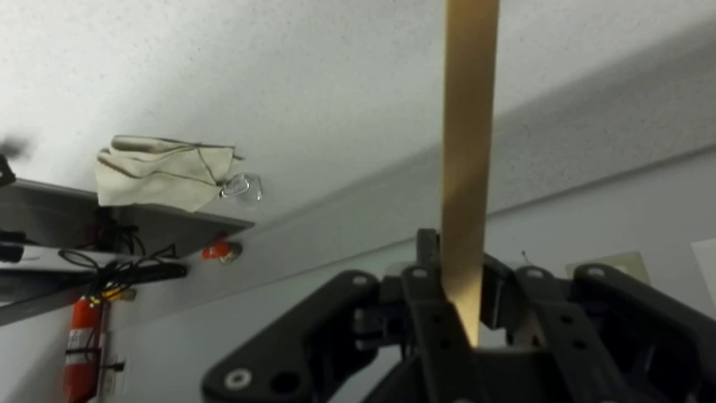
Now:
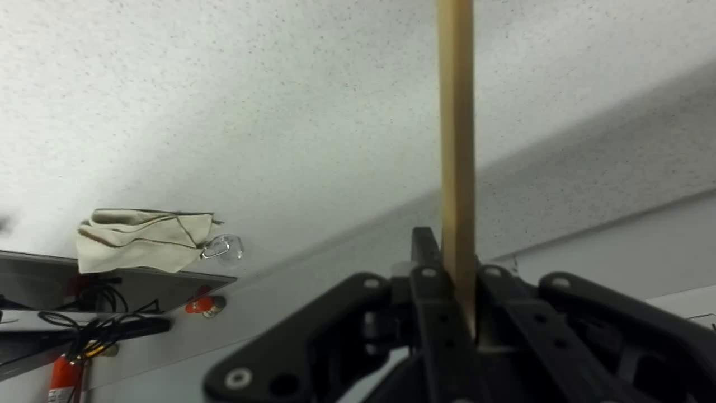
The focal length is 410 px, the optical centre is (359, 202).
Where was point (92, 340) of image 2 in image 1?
[109, 283]
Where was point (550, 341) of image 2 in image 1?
on the gripper
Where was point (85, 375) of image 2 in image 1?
[104, 318]
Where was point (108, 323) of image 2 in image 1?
[126, 266]
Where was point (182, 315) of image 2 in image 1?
[199, 261]
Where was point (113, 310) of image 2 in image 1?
[131, 252]
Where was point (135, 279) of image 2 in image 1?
[152, 219]
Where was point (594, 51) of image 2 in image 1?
out of view
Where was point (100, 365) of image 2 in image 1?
[118, 308]
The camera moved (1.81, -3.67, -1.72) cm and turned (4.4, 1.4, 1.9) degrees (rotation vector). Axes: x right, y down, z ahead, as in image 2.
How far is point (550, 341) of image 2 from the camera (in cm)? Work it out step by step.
Same point in image 1: it moves with the camera, so can't triangulate
Depth by eye ≈ 9.0 cm
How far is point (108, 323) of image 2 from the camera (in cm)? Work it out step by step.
Same point in image 1: (126, 266)
Lens distortion: small
With the camera's turn undone = (126, 266) rotated by (-4.4, -1.4, -1.9) degrees = (112, 308)
Shift in y = 308 − 323 = -15 px
Pixels from centre = 308 − 202 = 106 px
Depth = (focal length × move down − pixels from centre × move ahead) ÷ shift = (410 × (-3.67) − 106 × (-1.72)) ÷ (-15) = (-1504.7 − (-182.32)) ÷ (-15) = -1322.38 ÷ (-15) = 88.2 cm
